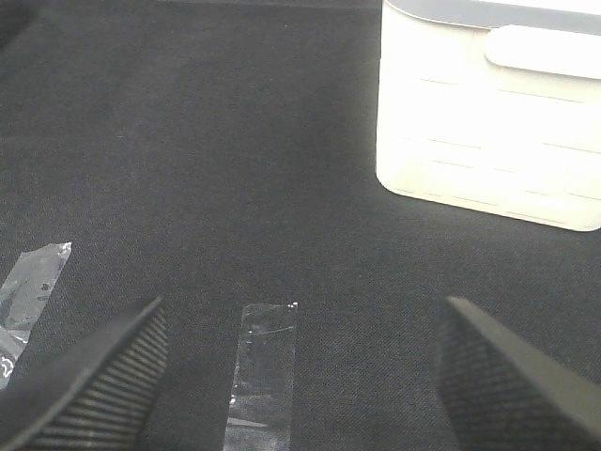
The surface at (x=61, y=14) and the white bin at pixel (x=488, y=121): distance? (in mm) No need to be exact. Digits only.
625

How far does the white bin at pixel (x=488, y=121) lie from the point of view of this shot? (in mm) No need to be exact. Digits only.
360

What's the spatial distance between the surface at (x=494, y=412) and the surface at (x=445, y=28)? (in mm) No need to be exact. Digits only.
277

